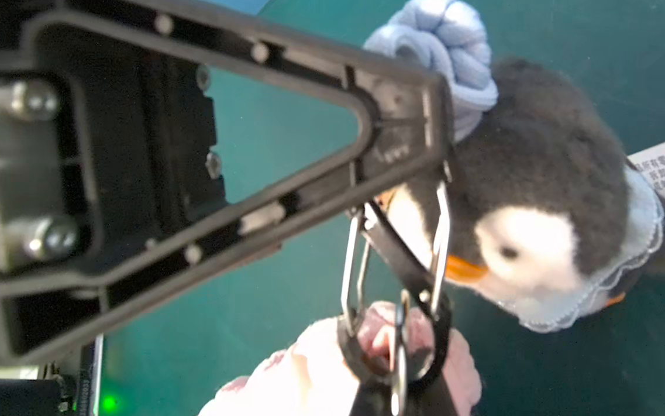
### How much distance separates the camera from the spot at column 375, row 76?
Its depth is about 65mm.

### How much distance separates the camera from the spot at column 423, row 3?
Its depth is about 76mm.

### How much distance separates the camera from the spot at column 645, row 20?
Its depth is about 176mm.

